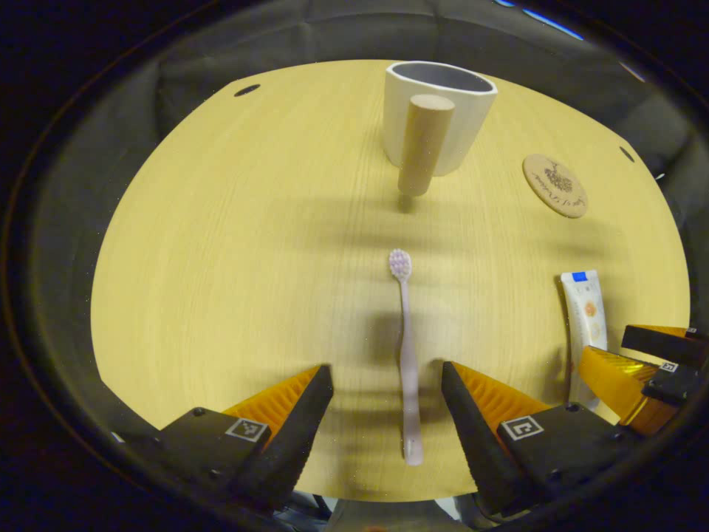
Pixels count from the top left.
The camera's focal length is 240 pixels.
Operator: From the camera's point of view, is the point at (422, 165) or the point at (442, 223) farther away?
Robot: The point at (442, 223).
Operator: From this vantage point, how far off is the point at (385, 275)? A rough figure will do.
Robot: ~16 cm.
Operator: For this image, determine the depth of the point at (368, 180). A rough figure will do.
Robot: ~19 cm.
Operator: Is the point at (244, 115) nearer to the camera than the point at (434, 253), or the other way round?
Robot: The point at (434, 253).
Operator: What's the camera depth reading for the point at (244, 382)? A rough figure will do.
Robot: ~14 cm.
